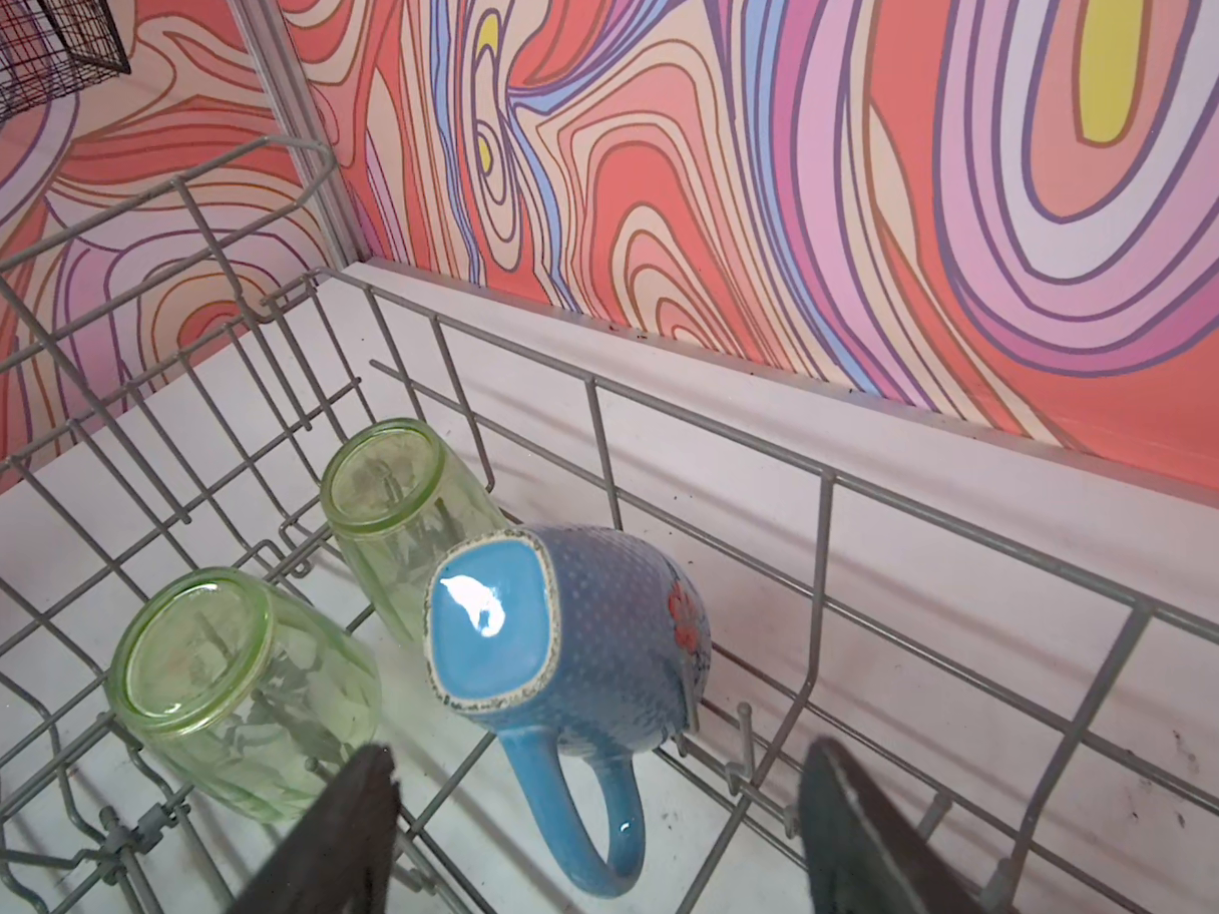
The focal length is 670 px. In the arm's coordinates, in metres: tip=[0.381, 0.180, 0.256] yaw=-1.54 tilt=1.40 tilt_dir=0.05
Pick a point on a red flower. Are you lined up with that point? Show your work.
Red flower: pixel (687, 616)
Going straight down, the gripper lands: below the picture
Gap right in the picture ~ 0.024 m
Gap up in the picture ~ 0.111 m
Picture right, in the arm's axes = (cos(yaw), sin(yaw)) = (cos(-1.54), sin(-1.54)) = (0.031, -1.000)
Picture up, in the arm's axes = (-sin(yaw), cos(yaw)) = (1.000, 0.031)
Move = gap right * picture right + gap up * picture up = 0.024 * (0.031, -1.000) + 0.111 * (1.000, 0.031) = (0.112, -0.021) m
Target = tip + move = (0.381, 0.180) + (0.112, -0.021) = (0.493, 0.159) m
Length of the move = sqrt(0.112**2 + (-0.021)**2) = 0.114 m
Lined up (within 0.02 m)? 0.114 >= 0.02, so no
